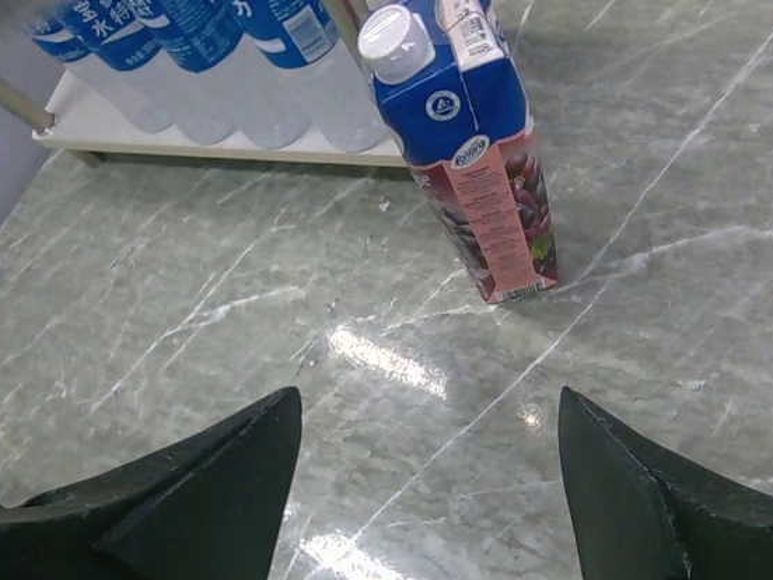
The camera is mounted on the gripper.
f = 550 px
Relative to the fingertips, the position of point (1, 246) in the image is higher.
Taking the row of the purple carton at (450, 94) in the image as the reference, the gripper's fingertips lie below it.
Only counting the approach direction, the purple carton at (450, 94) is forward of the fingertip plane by 16.3 cm.
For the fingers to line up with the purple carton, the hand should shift 0.6 cm to the right.
